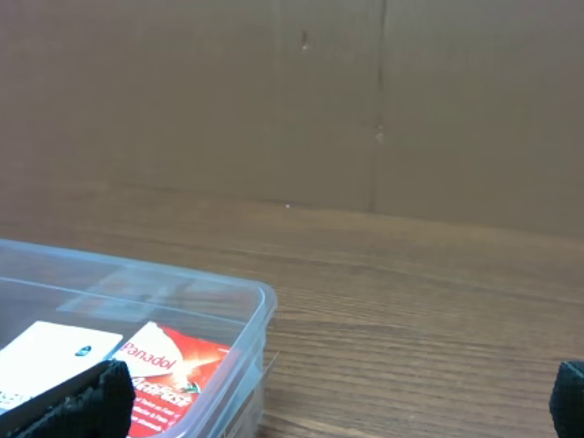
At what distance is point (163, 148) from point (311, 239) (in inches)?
11.76

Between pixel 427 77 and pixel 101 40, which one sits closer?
pixel 427 77

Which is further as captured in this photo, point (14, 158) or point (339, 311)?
point (14, 158)

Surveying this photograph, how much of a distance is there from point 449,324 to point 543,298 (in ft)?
0.38

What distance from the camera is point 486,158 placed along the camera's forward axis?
21.67 inches

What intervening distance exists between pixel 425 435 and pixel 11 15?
786mm

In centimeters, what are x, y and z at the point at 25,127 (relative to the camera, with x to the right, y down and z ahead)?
(-44.4, -15.3, 78.6)

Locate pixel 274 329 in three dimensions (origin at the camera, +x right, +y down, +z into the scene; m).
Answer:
(-0.015, 0.101, 0.406)

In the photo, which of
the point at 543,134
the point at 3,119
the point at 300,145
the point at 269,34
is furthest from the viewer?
the point at 3,119

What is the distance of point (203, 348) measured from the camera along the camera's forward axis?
0.29 m

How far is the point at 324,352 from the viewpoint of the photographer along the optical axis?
1.232 feet

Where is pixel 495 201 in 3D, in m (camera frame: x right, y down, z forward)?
(0.274, -0.024, 0.569)

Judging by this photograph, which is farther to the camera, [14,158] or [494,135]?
[14,158]

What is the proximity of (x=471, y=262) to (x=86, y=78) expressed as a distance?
61.5 centimetres

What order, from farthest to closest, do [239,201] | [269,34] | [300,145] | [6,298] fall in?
[239,201], [300,145], [269,34], [6,298]

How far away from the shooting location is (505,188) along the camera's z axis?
558 mm

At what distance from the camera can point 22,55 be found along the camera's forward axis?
2.366ft

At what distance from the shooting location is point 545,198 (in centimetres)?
54.6

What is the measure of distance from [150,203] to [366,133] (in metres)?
0.34

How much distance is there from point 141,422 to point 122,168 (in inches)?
23.02

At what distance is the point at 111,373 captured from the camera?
9.2 centimetres

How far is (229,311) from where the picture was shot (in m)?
0.31

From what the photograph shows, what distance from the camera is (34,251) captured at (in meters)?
0.35
